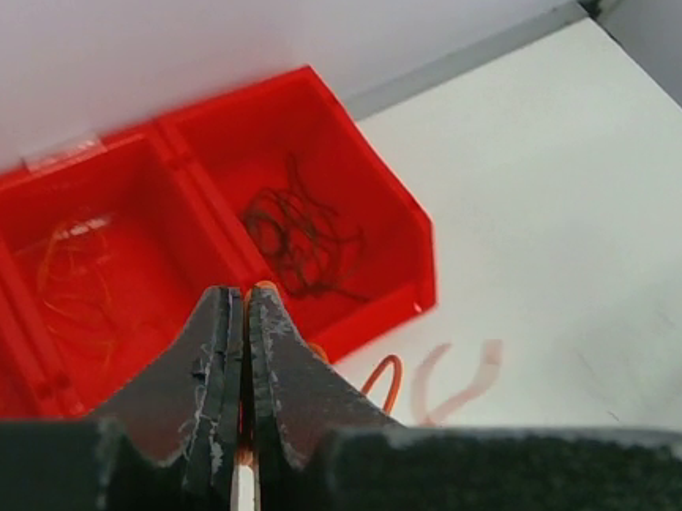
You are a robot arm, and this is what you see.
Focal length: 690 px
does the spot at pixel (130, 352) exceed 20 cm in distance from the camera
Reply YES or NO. YES
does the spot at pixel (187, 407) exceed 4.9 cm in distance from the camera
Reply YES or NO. YES
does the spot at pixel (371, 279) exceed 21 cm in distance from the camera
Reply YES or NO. YES
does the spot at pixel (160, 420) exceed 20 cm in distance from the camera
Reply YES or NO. NO
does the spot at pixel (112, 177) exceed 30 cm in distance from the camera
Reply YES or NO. YES
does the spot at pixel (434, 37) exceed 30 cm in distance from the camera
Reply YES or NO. YES
